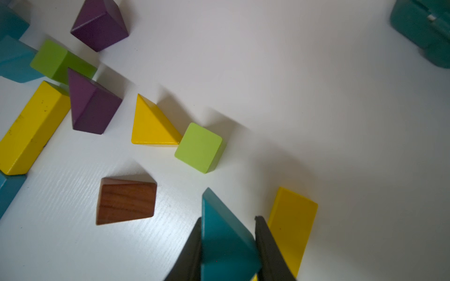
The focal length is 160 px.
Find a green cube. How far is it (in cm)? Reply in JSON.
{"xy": [200, 148], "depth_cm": 12.5}
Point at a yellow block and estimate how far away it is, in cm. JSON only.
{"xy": [153, 130], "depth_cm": 13.2}
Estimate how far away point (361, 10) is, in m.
0.159
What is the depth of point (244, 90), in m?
0.157
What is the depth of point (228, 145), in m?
0.151
